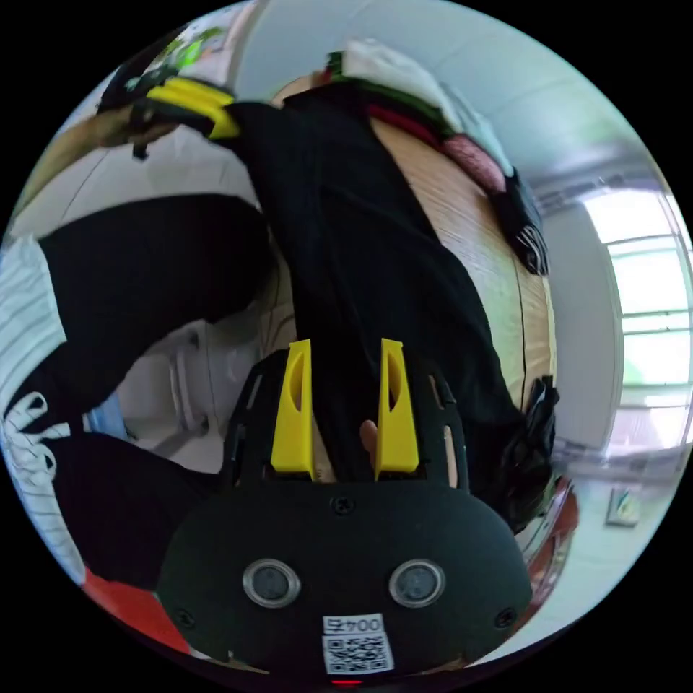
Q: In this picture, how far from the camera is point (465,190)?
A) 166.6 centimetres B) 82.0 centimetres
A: B
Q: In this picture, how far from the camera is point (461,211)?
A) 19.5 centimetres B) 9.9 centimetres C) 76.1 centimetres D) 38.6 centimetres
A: C
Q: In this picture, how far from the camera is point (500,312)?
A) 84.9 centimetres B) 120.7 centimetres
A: A
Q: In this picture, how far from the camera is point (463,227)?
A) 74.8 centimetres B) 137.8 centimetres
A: A
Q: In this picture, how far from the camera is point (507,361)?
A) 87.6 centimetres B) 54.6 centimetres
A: A
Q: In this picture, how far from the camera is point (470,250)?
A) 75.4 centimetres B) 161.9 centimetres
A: A
